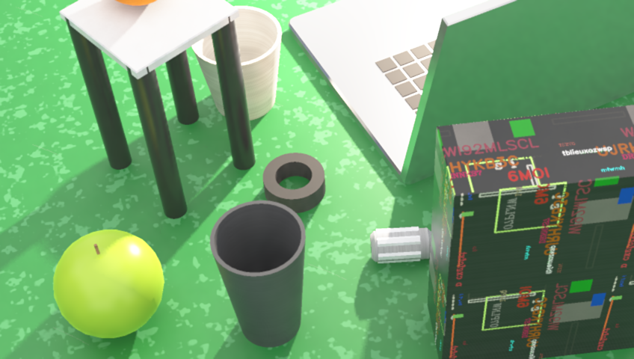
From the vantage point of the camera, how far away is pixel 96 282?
0.74 metres

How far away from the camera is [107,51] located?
76.1 centimetres

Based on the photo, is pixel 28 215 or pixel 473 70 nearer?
pixel 473 70

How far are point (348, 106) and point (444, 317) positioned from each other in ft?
0.94

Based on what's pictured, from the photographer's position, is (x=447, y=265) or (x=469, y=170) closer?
(x=469, y=170)

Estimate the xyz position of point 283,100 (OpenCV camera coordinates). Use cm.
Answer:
(-3.1, -7.5, 96.2)

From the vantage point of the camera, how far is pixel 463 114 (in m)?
0.81

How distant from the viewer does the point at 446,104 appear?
2.569ft

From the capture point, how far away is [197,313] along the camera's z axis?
808 mm

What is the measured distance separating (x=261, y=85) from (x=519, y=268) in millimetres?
334

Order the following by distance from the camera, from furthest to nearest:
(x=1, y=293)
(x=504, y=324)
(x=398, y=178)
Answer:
(x=398, y=178)
(x=1, y=293)
(x=504, y=324)

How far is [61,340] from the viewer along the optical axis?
0.80m

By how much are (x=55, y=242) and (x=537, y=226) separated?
42.4 cm

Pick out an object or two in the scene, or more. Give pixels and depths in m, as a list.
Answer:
- cup (262,250): 0.773 m

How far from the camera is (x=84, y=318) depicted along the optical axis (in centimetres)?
75.1

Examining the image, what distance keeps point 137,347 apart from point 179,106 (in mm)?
243

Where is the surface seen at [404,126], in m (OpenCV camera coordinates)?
(0.079, -0.048, 0.915)

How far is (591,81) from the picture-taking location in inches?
34.59
